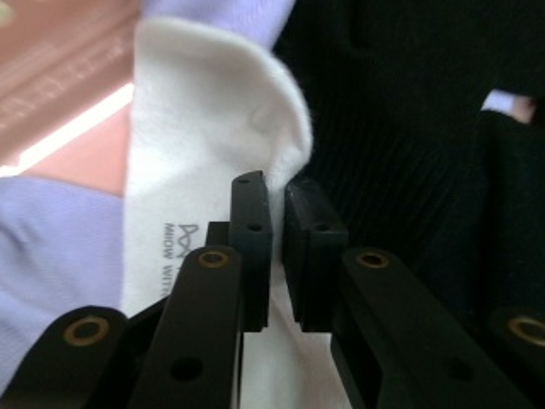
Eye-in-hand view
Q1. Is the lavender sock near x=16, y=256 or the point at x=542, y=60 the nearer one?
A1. The lavender sock near x=16, y=256.

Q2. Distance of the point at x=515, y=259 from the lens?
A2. About 11.6 cm.

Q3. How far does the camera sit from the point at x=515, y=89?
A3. 13.4 cm.

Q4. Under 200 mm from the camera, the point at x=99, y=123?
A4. yes

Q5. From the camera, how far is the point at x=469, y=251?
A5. Looks like 11.7 cm.

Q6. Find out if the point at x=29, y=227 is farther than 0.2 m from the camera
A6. no

